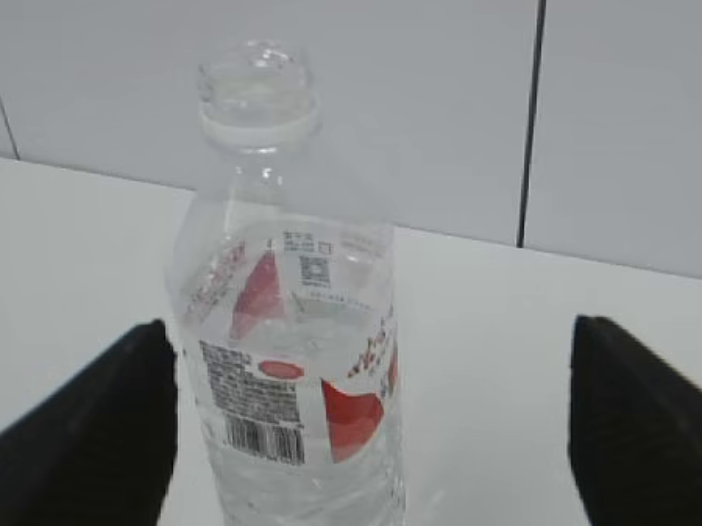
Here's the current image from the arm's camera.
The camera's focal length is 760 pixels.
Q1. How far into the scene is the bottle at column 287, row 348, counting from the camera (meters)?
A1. 0.217 m, roughly.

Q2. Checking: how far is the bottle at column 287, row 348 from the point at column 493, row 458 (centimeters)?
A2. ~19.4 cm

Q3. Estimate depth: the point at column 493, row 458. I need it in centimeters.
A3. Approximately 37.6 cm.

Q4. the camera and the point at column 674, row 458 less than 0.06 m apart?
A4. no

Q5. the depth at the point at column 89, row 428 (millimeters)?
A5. 91 mm.

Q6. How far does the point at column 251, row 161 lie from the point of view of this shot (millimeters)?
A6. The camera is 202 mm from the point at column 251, row 161.

